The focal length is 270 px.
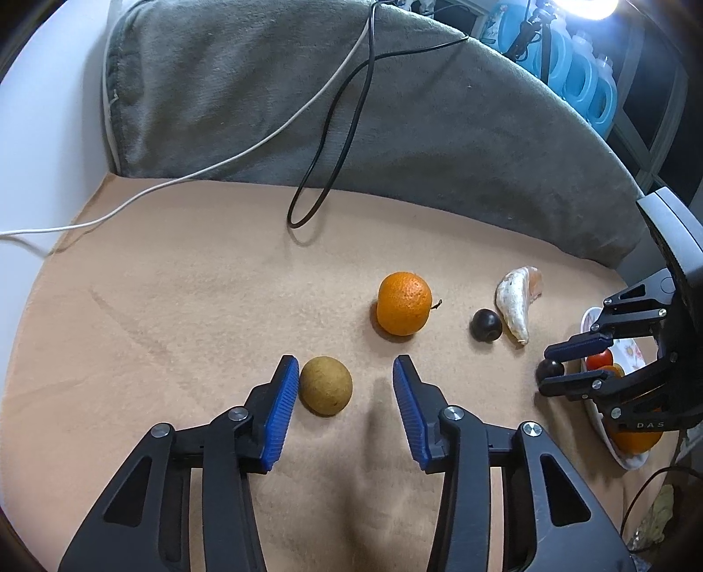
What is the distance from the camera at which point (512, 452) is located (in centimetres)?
6.1

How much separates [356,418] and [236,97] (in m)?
0.25

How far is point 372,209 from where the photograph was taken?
0.24 metres

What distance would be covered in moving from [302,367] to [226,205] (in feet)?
0.49

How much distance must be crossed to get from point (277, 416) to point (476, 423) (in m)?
0.06

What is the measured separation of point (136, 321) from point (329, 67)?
22.3cm

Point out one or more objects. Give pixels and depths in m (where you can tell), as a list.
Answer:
- grey blanket [307,110]: 0.188 m
- small brown round fruit [326,385]: 0.114 m
- white cable [252,147]
- red fruit [599,360]
- tan cloth [175,308]: 0.134 m

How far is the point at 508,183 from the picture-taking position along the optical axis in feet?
0.81

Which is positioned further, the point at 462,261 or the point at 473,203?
the point at 473,203

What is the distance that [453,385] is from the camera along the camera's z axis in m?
0.15

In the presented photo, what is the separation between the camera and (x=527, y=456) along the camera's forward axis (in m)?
0.05

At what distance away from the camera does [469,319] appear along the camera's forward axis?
18.3cm

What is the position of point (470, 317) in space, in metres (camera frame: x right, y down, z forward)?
(0.091, 0.018, 0.185)

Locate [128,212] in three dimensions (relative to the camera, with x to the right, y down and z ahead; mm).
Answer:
(-188, -69, 169)

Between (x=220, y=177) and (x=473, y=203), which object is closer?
(x=220, y=177)

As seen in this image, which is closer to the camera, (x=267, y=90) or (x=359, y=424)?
(x=359, y=424)

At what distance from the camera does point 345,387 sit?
118 mm

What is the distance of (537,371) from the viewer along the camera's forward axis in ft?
0.55
